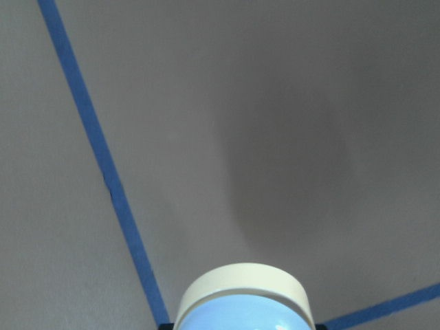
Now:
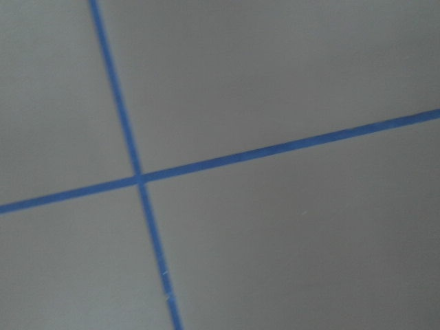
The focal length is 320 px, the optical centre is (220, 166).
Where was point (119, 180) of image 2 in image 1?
out of view
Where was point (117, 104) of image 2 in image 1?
out of view
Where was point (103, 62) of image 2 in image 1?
out of view
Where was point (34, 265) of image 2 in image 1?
out of view
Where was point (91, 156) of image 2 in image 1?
out of view
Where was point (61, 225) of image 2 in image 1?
out of view
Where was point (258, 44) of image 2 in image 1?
out of view
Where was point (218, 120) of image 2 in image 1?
out of view
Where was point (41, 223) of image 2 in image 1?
out of view
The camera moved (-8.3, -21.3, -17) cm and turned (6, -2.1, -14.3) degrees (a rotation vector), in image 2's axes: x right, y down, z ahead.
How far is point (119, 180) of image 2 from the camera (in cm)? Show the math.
Same point in image 1: out of view, so can't triangulate
Depth by eye ≈ 36.3 cm
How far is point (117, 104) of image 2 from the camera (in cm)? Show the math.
Same point in image 1: out of view, so can't triangulate
Depth by eye ≈ 35.9 cm
